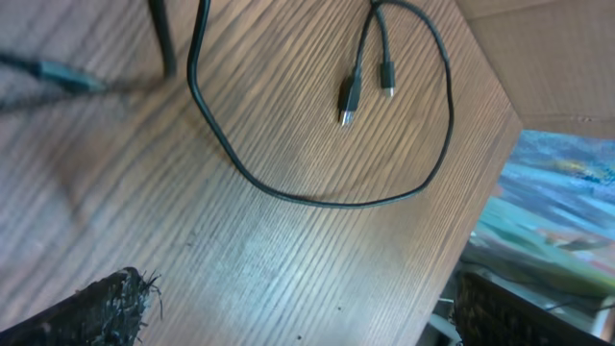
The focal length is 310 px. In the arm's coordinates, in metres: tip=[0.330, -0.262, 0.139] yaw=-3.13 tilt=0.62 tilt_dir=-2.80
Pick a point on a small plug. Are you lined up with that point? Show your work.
Small plug: pixel (387, 67)
Where the gripper would land, going straight down: (187, 181)
Gap right in the image ≈ 0.172 m
Gap up in the image ≈ 0.081 m
Image right, in the arm's axes = (cos(yaw), sin(yaw)) = (cos(-3.13), sin(-3.13)) = (-1.000, -0.012)
Image up, in the arm's axes = (-sin(yaw), cos(yaw)) = (0.012, -1.000)
Move = gap right × image right + gap up × image up = 0.172 × (-1.000, -0.012) + 0.081 × (0.012, -1.000) = (-0.171, -0.083) m
New position = tip + move = (0.330, -0.262) + (-0.171, -0.083) = (0.159, -0.345) m
Distance to move = √((-0.171)² + (-0.083)²) = 0.190 m
Lined up (within 0.02 m)? 0.190 ≥ 0.02, so no
